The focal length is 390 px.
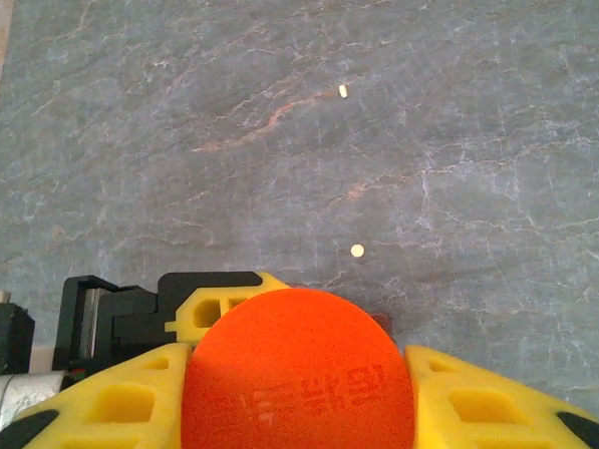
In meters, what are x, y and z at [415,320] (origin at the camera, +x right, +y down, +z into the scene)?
(0.097, 0.080, 0.325)

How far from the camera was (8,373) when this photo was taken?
8.6cm

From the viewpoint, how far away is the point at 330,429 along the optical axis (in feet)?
0.240

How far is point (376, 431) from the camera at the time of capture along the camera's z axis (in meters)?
0.074

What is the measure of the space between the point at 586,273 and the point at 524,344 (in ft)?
0.228

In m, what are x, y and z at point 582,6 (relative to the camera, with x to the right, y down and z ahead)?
(0.221, -0.170, 0.299)

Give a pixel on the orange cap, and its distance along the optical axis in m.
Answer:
(299, 385), 0.076 m

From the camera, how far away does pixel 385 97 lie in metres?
0.351

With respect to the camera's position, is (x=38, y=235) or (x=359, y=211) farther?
(x=38, y=235)

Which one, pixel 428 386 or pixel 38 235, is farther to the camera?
pixel 38 235

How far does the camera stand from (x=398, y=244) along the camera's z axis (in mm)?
336

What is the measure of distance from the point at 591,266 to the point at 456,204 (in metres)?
0.105

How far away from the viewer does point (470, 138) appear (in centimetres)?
32.1

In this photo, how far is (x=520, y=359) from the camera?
29.4 cm

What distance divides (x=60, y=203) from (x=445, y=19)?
482 mm

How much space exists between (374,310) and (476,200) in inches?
4.88

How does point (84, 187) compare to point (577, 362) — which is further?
point (84, 187)

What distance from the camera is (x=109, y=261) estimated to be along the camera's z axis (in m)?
0.455
